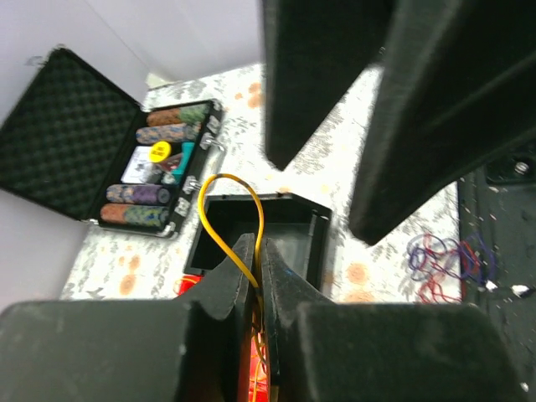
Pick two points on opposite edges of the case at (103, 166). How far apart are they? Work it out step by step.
True size ~ 29.6 cm
Endpoints: (85, 221), (128, 95)
Size in the image = sqrt((128 - 85)**2 + (221 - 95)**2) = 133 px
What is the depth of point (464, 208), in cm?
40.3
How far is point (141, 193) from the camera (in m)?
0.620
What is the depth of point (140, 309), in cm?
3.3
